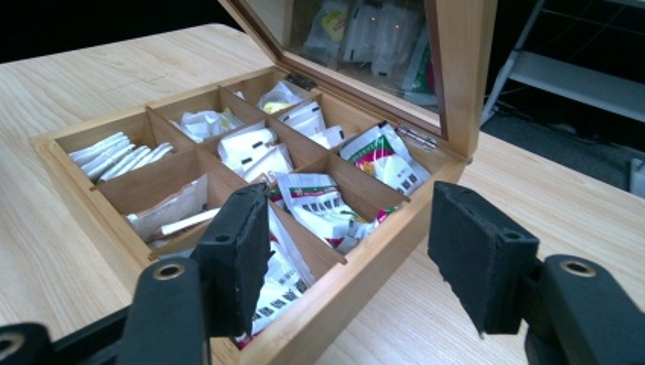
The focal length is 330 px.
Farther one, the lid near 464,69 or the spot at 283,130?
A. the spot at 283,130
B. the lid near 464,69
A
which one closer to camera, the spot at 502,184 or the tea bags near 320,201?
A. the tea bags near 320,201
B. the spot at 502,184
A
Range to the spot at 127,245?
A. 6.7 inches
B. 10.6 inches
A
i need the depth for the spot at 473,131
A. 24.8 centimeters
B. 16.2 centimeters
A
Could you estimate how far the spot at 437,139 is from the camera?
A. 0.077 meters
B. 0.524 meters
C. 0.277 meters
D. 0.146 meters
C
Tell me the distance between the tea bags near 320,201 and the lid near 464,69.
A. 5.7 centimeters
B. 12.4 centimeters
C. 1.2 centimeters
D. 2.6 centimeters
B
